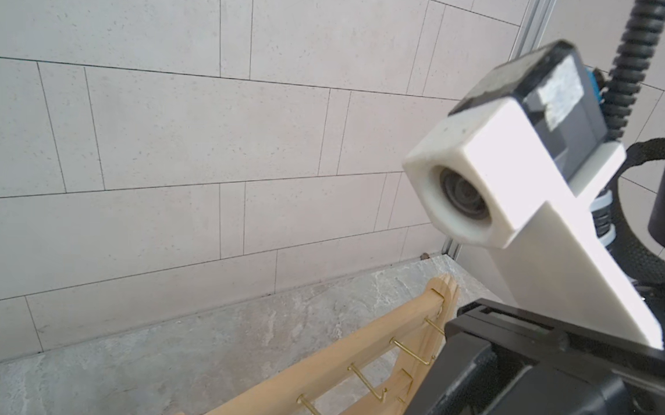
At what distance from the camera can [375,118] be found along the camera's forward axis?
65.9cm

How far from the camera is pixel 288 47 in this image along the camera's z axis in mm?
542

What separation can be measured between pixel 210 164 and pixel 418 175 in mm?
483

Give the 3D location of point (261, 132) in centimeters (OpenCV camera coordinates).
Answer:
(-9.2, -9.1, 57.0)

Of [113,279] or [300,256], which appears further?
[300,256]

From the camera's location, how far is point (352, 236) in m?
0.743

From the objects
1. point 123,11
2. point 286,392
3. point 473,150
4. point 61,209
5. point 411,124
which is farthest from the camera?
point 411,124

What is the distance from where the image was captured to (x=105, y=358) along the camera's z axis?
0.510 metres

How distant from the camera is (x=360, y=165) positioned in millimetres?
682

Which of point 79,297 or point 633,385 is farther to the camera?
point 79,297

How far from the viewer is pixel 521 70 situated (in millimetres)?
108

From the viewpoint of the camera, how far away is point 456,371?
0.405 ft

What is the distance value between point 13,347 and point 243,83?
0.427 metres

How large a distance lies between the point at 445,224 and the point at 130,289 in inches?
22.68

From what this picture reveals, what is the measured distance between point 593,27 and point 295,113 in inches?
20.06

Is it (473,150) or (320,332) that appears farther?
(320,332)

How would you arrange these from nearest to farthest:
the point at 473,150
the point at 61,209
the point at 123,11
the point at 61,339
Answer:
the point at 473,150, the point at 123,11, the point at 61,209, the point at 61,339

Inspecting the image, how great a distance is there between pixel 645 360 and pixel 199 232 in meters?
0.566

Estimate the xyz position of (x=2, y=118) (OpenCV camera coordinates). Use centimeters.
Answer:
(-32.3, -7.8, 45.2)

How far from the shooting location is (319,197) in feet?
2.192

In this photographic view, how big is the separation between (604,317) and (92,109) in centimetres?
52.1

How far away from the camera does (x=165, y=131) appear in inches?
20.34

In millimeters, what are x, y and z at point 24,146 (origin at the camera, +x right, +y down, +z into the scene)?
(-319, -55, 471)
